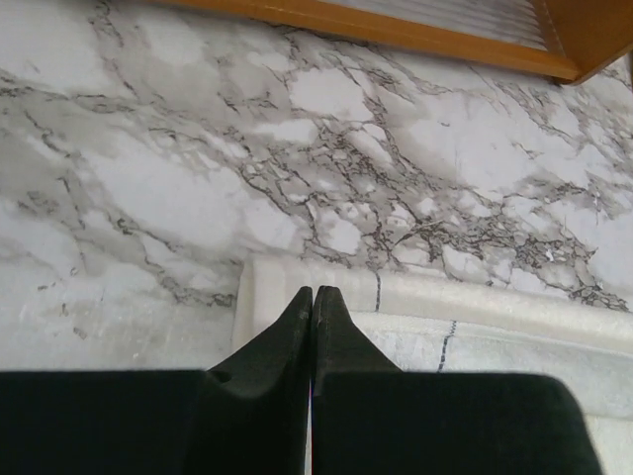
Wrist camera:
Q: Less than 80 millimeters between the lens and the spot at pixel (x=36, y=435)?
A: yep
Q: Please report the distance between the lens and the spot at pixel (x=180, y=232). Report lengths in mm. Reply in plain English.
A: The spot at pixel (x=180, y=232) sits about 224 millimeters away.
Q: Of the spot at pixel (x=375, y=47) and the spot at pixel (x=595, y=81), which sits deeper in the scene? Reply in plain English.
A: I'd go with the spot at pixel (x=595, y=81).
